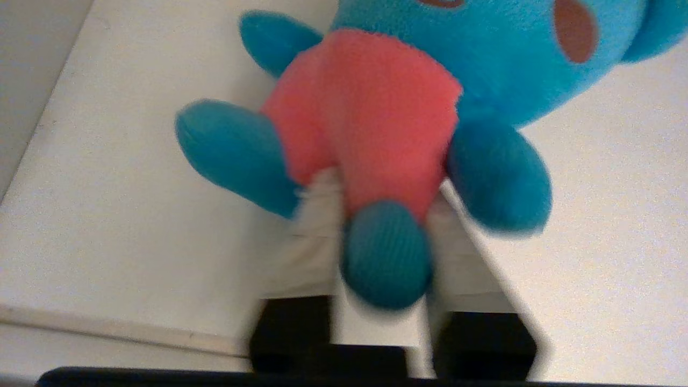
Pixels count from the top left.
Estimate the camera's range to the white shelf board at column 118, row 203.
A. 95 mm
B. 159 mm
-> B
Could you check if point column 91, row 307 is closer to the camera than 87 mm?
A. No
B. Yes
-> A
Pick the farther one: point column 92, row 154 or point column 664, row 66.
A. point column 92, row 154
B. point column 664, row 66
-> B
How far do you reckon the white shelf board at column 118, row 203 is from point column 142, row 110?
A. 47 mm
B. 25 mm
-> A
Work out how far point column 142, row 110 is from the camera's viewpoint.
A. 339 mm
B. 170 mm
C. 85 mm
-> B
